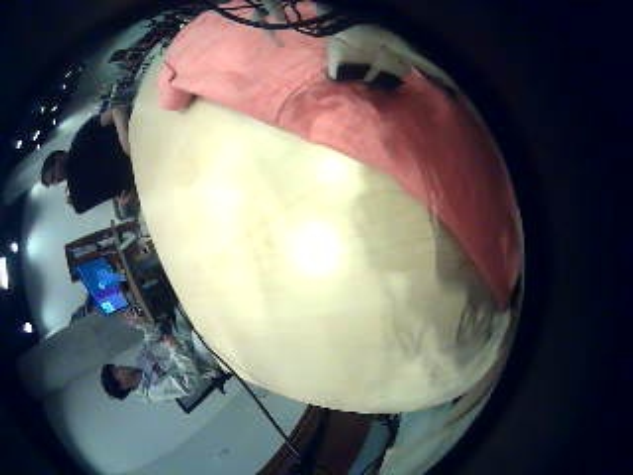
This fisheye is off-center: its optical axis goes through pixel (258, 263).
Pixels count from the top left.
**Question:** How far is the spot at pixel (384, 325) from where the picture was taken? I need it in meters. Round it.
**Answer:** The camera is 0.07 m from the spot at pixel (384, 325).

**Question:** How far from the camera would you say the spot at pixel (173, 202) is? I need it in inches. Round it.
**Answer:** The spot at pixel (173, 202) sits about 7 in away.

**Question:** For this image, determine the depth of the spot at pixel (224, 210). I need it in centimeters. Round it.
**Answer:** Roughly 12 cm.

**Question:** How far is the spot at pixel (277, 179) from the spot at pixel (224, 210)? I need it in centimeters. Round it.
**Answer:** About 6 cm, straight-line.

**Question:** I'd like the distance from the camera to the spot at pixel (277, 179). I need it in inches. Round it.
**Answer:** About 3 in from the camera.

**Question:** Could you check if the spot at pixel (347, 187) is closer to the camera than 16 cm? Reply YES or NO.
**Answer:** YES

